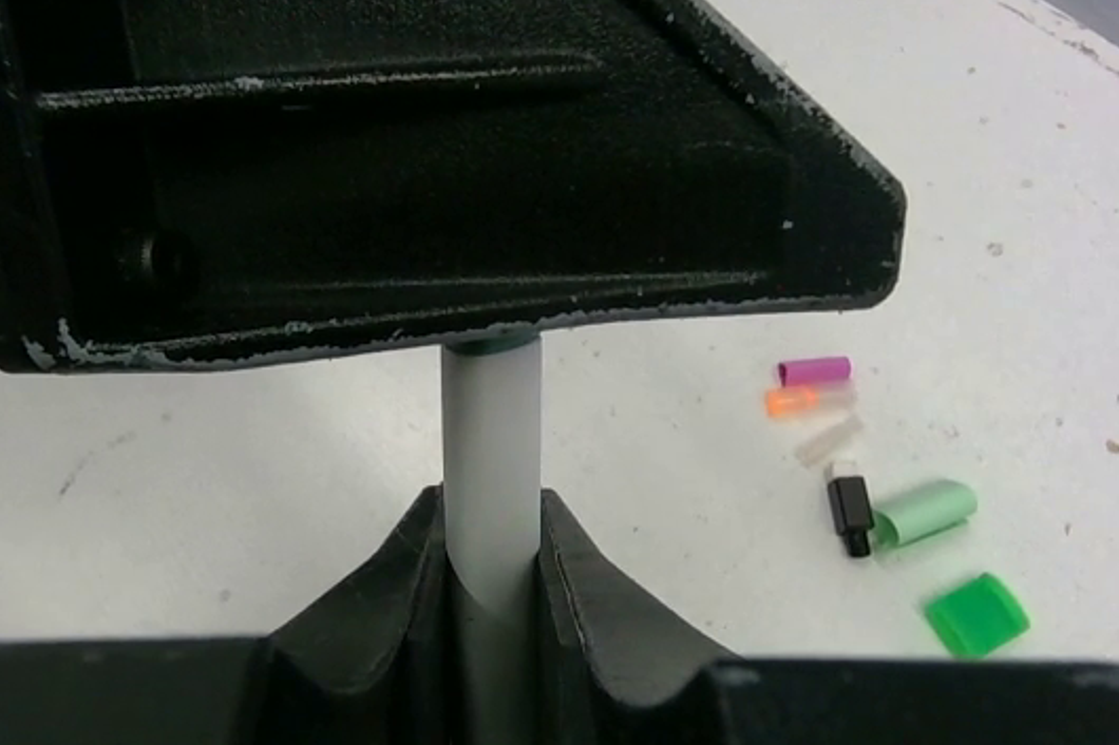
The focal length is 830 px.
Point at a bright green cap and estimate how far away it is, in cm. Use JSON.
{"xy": [976, 617], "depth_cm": 33.1}
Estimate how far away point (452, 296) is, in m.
0.081
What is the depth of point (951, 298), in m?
0.401
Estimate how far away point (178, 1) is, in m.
0.073
